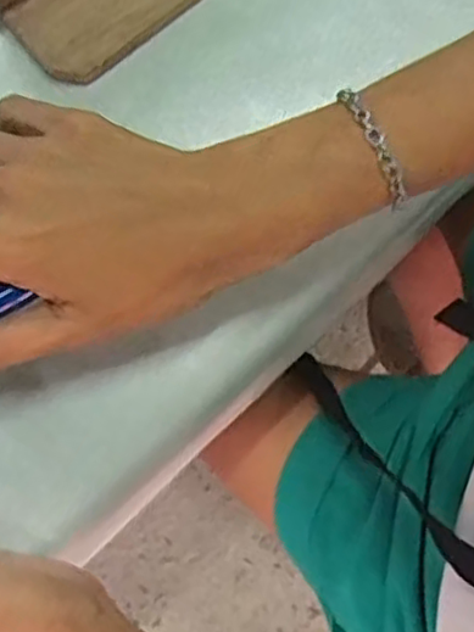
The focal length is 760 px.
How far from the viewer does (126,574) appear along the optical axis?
109.6 centimetres

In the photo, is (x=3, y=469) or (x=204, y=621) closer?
(x=3, y=469)

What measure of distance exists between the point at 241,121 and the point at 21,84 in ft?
0.358

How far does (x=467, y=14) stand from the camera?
34.9 cm

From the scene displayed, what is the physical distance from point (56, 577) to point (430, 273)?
0.556 m

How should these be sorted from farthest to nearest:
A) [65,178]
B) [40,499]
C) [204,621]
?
[204,621] > [40,499] > [65,178]

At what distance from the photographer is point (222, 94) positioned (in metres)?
0.348

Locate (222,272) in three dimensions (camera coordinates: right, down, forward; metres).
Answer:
(-0.006, -0.017, 0.282)

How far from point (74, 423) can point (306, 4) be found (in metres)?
0.224

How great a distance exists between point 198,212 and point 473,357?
288mm

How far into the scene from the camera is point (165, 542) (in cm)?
111.7

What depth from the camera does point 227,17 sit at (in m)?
0.355

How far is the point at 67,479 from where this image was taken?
1.096 ft

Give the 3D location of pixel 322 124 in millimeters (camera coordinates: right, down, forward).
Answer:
(31, -72, 278)

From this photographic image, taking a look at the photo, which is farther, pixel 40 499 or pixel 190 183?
pixel 40 499

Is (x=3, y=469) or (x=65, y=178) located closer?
(x=65, y=178)

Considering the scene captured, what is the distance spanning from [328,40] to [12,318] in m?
0.195

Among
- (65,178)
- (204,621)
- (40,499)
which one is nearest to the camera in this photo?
(65,178)

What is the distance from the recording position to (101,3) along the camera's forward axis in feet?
1.136

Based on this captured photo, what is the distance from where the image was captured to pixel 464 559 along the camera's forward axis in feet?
1.291

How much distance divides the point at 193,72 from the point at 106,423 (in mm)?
166

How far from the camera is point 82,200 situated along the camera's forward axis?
0.270m

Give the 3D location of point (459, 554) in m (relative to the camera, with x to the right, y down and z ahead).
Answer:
(0.109, 0.115, 0.395)
